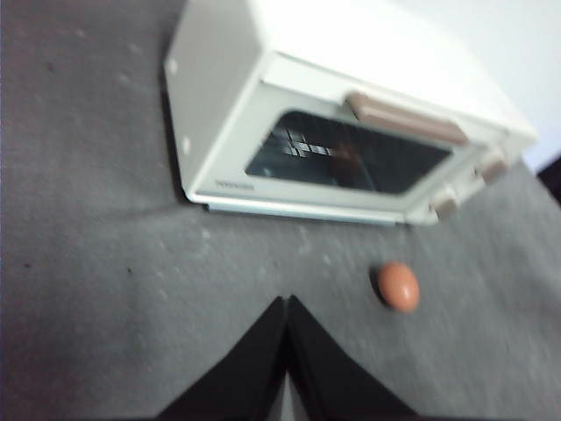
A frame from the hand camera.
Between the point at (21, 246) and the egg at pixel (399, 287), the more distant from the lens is the egg at pixel (399, 287).
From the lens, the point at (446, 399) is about 430 mm away.
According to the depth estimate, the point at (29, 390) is 258 mm from the camera.
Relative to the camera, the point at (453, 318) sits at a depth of 517 mm.
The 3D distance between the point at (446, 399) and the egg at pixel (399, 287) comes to 126 mm.
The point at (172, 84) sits 449 mm from the camera.
